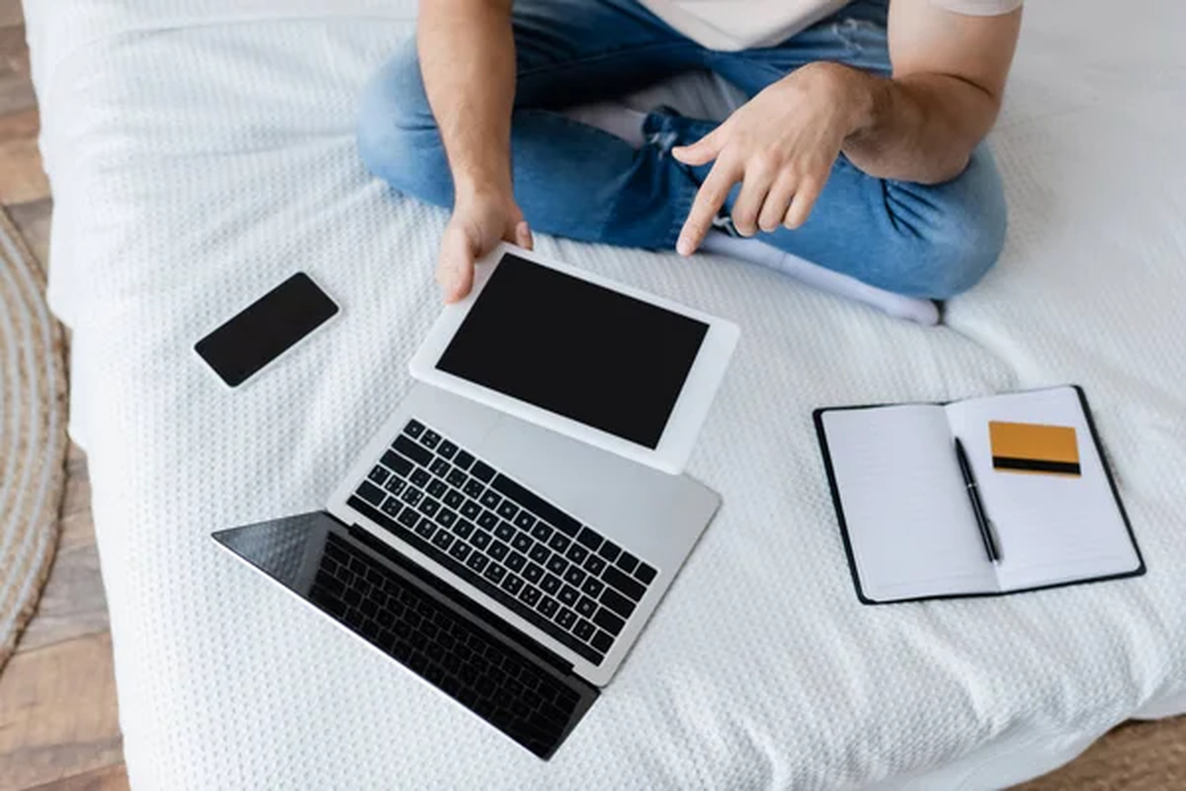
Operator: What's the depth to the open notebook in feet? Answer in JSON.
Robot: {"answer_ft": 4.6}
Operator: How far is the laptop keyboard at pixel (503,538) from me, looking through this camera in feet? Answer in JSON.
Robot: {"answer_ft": 4.5}
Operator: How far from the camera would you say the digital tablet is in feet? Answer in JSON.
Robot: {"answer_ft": 4.3}
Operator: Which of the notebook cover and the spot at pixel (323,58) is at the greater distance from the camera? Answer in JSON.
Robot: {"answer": "spot at pixel (323,58)"}
